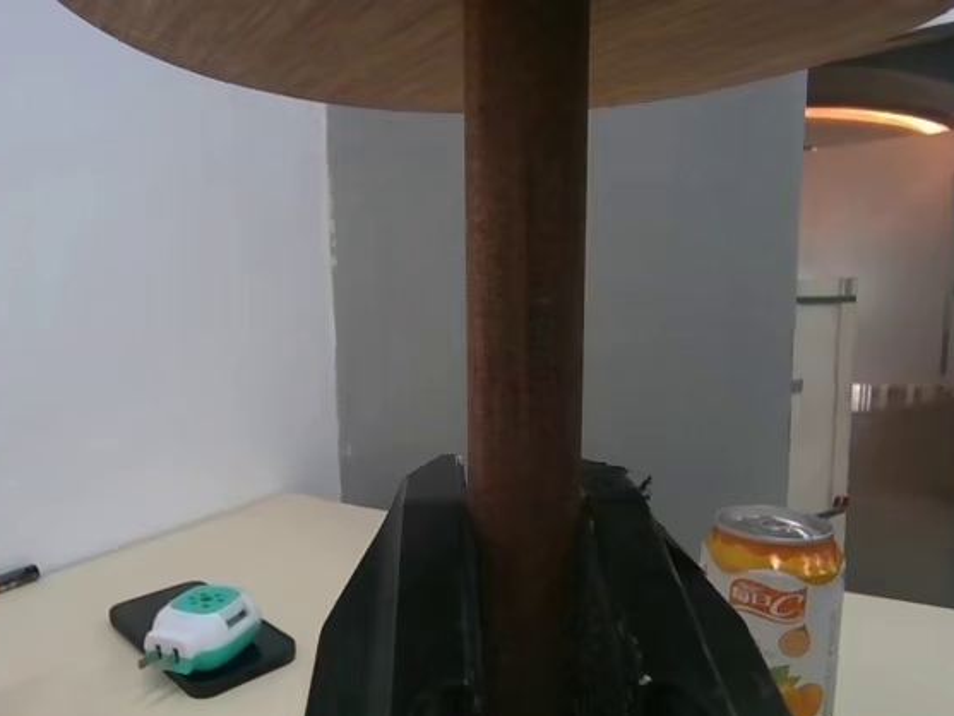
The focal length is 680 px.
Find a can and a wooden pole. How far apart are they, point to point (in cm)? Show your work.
Can: pixel (773, 560), depth: about 30.4 cm
Wooden pole: pixel (524, 43), depth: about 7.0 cm
Gap in the image plane: about 17.5 cm
Depth gap = 30.4 - 7.0 = 23.4 cm
Total distance = sqrt(gap in the image plane^2 + depth gap^2) = sqrt(17.5^2 + 23.4^2) = 29.2 cm
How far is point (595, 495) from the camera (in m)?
0.08
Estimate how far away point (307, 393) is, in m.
0.87
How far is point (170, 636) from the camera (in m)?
0.40
